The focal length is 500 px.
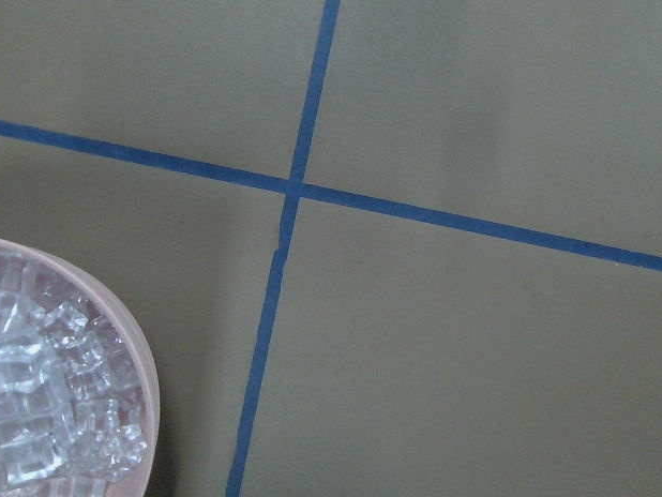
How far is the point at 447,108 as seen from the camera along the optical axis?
34.7 centimetres

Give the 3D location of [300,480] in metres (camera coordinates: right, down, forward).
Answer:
(-0.022, 0.167, 0.356)

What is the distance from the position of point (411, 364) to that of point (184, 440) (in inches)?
6.68

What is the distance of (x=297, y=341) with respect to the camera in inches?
13.80

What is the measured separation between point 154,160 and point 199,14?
0.339ft

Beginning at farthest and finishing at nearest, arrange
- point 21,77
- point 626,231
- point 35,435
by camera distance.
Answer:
point 626,231, point 21,77, point 35,435

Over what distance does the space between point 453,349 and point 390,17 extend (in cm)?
23.8

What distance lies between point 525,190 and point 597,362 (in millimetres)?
138

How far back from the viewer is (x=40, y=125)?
1.095ft

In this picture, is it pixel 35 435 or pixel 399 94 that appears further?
pixel 399 94

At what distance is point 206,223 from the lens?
1.125ft

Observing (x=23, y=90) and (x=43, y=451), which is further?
(x=23, y=90)

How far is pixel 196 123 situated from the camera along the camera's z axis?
0.34 meters

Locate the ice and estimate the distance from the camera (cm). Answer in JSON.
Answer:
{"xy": [41, 408], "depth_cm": 28.4}

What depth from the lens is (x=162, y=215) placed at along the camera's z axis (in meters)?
0.34

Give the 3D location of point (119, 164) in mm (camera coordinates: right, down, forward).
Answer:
(-144, -57, 338)

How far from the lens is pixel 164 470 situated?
351 millimetres

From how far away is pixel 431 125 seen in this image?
0.35m
